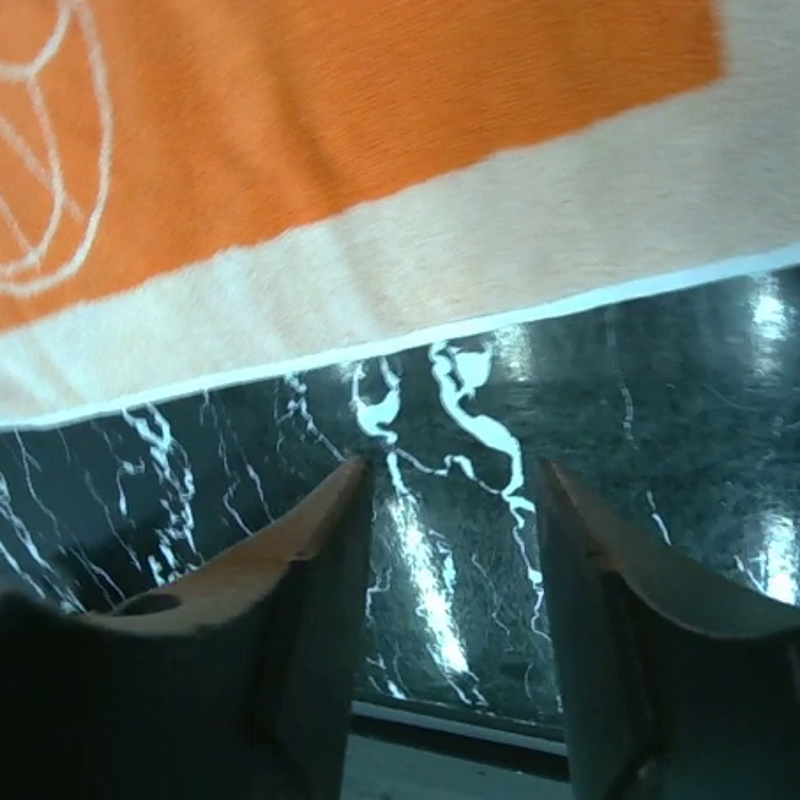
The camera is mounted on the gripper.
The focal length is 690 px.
Horizontal alignment with the towel at (184, 172) requires moving which way, left or right?
Answer:
left
how far till the fingertips are even with the towel at (184, 172)
In centimeters, please. Leave out the unit.
Answer:
12.2
